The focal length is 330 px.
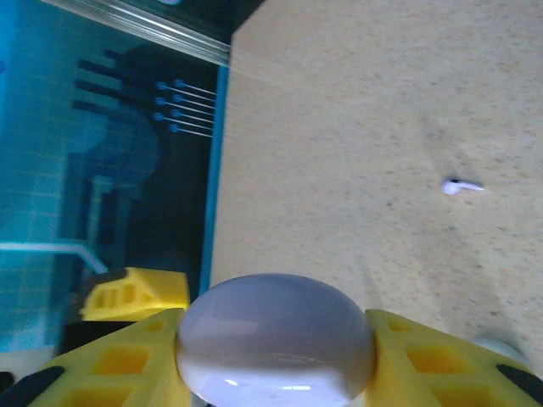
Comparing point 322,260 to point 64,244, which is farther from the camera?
point 64,244

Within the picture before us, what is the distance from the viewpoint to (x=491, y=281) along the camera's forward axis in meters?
0.261

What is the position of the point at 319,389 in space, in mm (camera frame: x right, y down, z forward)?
(10, 37, 67)

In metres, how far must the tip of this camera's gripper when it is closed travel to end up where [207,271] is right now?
0.714

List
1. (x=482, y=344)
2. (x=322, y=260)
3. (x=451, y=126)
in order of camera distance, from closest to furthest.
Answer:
(x=482, y=344) → (x=451, y=126) → (x=322, y=260)

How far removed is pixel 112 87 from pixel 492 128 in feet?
2.338

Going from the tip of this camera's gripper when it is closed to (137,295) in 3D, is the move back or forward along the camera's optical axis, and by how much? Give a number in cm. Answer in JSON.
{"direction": "forward", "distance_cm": 7.9}

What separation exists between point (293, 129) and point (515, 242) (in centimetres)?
34.3

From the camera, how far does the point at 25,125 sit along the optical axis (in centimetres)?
62.6

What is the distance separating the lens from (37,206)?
0.632 meters

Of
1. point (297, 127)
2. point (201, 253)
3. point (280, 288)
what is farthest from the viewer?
point (201, 253)

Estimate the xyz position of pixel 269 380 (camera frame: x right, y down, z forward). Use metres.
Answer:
(-0.001, 0.035, 0.067)

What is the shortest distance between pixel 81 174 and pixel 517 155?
2.354 ft

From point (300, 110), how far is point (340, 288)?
273 millimetres

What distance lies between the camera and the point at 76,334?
0.609 feet

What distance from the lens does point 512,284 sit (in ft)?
0.817

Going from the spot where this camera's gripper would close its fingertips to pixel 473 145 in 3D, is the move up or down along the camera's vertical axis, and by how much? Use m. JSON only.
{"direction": "up", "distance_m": 0.088}

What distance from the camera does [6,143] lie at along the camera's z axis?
610 mm

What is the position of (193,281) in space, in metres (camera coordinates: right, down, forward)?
(-0.188, 0.177, 0.790)

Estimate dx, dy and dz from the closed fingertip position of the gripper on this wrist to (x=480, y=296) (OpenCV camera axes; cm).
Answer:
(16.7, 3.8, 17.3)

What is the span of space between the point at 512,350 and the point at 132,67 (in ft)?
2.658

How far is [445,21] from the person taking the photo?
12.63 inches

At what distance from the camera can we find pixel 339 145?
0.427 metres

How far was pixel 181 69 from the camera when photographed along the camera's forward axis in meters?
0.797

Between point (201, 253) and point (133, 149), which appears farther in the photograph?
point (201, 253)

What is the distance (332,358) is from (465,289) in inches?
10.24

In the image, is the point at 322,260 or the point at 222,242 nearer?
the point at 322,260
